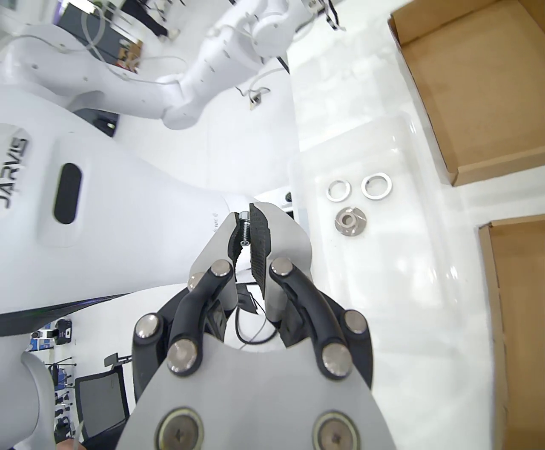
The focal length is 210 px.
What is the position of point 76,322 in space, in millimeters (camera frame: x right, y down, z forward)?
(-2934, 1637, 3171)

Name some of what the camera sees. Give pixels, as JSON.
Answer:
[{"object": "small silver bolt", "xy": [244, 229]}]

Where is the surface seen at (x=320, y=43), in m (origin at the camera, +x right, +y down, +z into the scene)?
(0.154, -0.445, 0.486)

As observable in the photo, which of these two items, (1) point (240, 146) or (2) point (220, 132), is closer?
(1) point (240, 146)

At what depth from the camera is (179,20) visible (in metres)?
2.823

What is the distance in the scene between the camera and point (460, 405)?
0.806 feet

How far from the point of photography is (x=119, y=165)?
0.283 metres

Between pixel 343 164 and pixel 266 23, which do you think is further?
pixel 343 164

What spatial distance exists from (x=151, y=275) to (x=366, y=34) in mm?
646

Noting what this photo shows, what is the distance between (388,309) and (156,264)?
38.4 centimetres

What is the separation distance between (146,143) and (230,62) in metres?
2.914

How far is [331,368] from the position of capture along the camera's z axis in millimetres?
53

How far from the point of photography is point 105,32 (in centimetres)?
310.0

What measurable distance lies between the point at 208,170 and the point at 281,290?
76.77 inches

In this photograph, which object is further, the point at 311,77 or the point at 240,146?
the point at 240,146

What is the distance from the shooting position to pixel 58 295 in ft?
0.711

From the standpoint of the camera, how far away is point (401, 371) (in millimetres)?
302

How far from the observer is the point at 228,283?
85 millimetres
